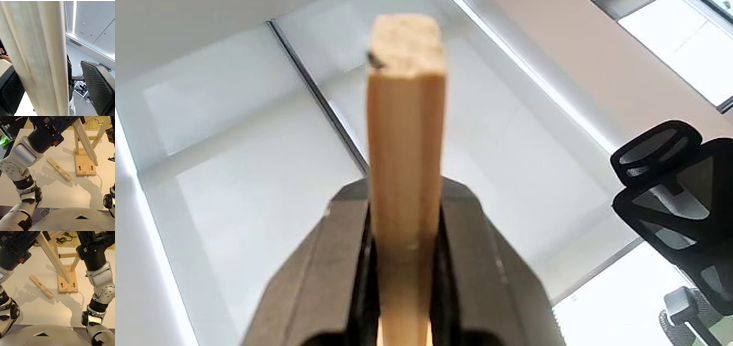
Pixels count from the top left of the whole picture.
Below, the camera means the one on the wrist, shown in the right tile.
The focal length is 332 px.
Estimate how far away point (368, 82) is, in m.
0.057
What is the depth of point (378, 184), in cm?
6.3
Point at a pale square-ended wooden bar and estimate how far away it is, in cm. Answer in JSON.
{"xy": [406, 208], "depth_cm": 6.4}
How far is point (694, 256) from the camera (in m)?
1.200
